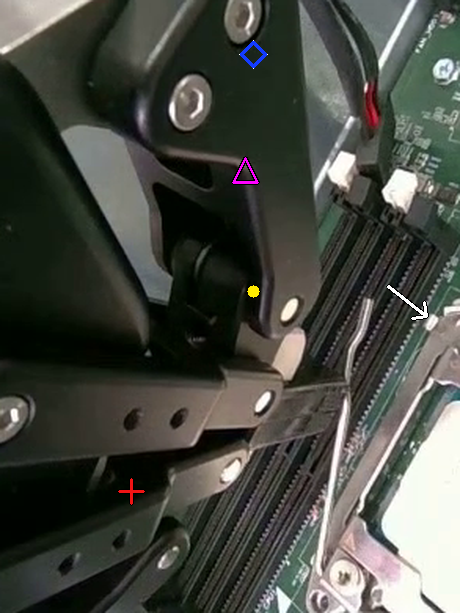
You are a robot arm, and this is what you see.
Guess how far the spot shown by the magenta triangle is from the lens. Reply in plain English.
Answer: Close to 8.8 centimeters.
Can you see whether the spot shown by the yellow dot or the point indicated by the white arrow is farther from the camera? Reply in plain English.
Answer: The farther one is the point indicated by the white arrow.
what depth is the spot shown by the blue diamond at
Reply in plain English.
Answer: Roughly 8.0 centimeters from the viewpoint.
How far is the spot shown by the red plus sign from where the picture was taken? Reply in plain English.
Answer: Close to 9.8 centimeters.
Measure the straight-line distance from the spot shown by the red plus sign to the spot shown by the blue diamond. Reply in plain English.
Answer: Looks like 6.6 centimeters.
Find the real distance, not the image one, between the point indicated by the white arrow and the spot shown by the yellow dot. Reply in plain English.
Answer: approx 7.3 centimeters
